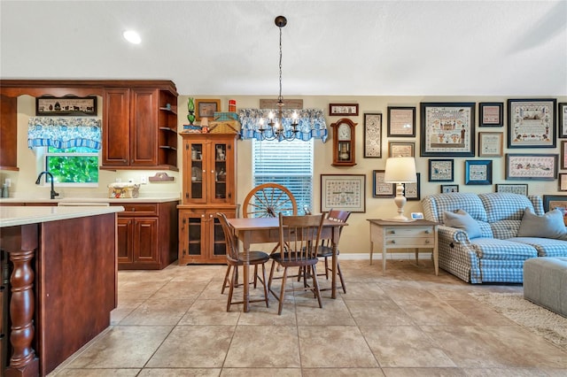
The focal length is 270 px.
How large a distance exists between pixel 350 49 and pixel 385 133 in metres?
1.40

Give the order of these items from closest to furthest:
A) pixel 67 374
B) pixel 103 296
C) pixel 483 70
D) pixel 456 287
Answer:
pixel 67 374
pixel 103 296
pixel 456 287
pixel 483 70

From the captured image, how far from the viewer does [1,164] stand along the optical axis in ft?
12.7

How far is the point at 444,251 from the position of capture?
11.5 feet

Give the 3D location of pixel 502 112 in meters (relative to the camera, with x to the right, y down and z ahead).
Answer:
(3.33, -1.15, 4.11)

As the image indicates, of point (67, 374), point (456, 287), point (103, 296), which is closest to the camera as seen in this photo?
point (67, 374)

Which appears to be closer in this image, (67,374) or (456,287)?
(67,374)

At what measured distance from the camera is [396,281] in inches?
124

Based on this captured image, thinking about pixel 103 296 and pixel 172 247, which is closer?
pixel 103 296

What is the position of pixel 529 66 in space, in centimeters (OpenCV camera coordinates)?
(330, -164, 364)

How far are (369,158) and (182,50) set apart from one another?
2.98 m

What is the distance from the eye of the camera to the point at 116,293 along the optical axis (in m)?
2.17

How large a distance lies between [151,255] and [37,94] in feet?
9.12

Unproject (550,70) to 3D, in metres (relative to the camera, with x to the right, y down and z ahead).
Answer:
(3.65, -1.62, 3.70)

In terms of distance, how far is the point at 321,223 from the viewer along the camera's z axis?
2.38 m

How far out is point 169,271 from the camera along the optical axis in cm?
354

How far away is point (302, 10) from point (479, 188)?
3.61 m

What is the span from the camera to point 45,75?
3.68 meters

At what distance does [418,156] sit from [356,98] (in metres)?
1.30

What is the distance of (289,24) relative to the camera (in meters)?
3.00

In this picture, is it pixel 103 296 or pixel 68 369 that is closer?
pixel 68 369

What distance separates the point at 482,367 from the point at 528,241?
239 centimetres

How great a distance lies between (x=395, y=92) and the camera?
408cm
